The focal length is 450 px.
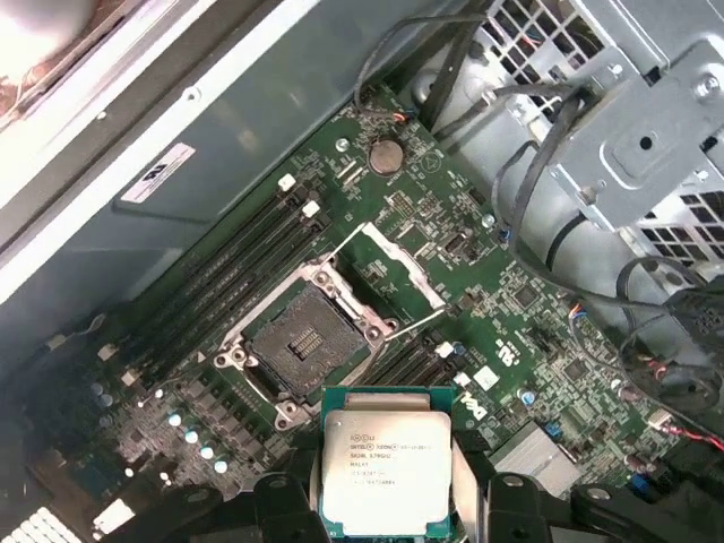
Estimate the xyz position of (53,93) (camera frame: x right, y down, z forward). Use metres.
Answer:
(-0.199, -0.119, 0.286)

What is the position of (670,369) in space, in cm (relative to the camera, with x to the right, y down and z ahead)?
(19.2, 5.7, 27.6)

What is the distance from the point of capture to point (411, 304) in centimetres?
28.4

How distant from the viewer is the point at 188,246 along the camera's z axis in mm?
273

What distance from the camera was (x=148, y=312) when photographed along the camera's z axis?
28.1cm

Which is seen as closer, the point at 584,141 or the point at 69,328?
the point at 584,141

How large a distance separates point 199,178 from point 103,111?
77mm

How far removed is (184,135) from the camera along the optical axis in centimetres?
15.5

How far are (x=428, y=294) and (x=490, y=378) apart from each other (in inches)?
3.73

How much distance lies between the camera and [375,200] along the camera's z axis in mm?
278

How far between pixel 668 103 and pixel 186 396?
30.4 cm

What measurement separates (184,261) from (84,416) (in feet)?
0.399

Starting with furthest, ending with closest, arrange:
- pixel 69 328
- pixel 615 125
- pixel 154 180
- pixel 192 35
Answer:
pixel 69 328, pixel 615 125, pixel 154 180, pixel 192 35

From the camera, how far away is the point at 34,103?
0.286 meters

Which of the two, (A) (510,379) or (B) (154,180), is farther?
(A) (510,379)

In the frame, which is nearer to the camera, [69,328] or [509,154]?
[69,328]

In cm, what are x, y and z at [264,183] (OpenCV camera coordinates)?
(-6.0, -5.8, 27.6)

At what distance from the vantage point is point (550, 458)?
0.284 meters

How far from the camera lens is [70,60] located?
0.287m

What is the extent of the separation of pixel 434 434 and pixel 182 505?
80mm

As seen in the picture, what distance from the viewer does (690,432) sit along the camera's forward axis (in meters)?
0.280

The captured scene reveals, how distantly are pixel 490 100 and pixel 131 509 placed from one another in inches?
13.13

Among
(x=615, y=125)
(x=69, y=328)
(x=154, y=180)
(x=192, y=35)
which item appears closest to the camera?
(x=192, y=35)
